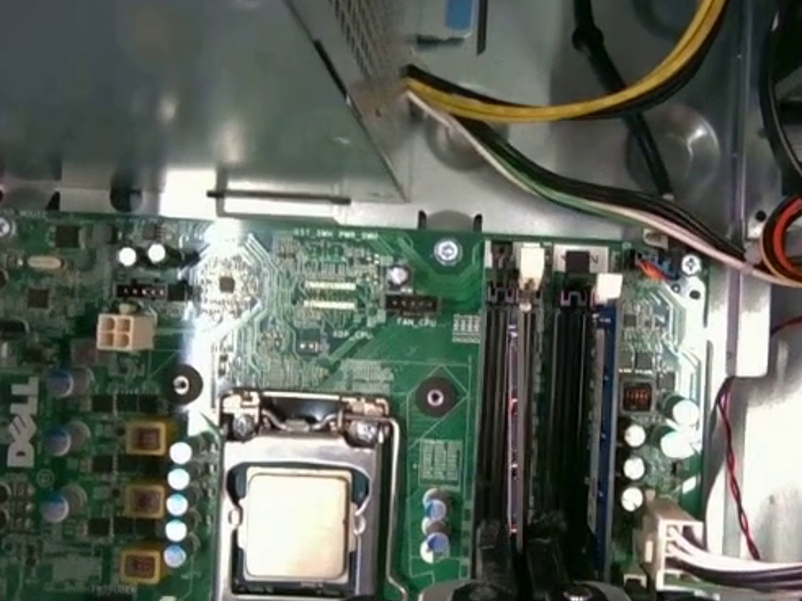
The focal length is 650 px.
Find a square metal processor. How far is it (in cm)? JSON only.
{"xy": [293, 536], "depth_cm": 18.6}
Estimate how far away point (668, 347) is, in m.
0.19
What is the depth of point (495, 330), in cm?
18.3
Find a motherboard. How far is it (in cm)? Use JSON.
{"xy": [236, 425], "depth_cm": 18.9}
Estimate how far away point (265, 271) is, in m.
0.19
